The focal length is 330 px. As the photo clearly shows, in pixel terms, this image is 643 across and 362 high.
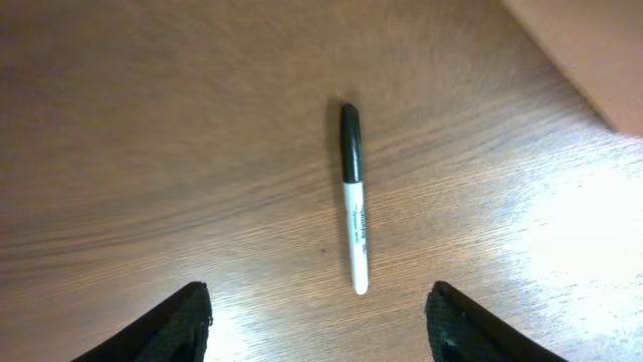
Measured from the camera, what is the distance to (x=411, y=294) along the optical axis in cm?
24.6

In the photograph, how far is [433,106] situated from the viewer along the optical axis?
8.21 inches

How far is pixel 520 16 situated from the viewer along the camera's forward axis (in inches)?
7.61

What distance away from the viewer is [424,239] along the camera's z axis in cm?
23.4

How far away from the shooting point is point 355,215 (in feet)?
0.717

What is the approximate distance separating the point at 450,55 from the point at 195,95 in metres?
0.163

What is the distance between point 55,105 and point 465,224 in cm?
28.9

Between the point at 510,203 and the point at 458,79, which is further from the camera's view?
the point at 510,203

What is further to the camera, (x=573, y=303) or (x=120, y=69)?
(x=573, y=303)

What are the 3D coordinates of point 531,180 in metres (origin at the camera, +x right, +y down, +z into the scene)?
(0.143, -0.001, 0.220)

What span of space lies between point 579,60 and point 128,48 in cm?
28.0

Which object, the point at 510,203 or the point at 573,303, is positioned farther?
the point at 573,303

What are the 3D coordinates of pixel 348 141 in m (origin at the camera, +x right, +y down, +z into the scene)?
(0.016, -0.026, 0.206)

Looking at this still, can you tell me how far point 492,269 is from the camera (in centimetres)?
23.9

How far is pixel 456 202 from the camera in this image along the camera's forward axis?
226 millimetres

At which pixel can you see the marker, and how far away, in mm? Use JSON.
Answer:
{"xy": [351, 205], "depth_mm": 217}

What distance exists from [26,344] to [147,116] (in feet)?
0.729

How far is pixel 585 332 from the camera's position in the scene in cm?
25.2
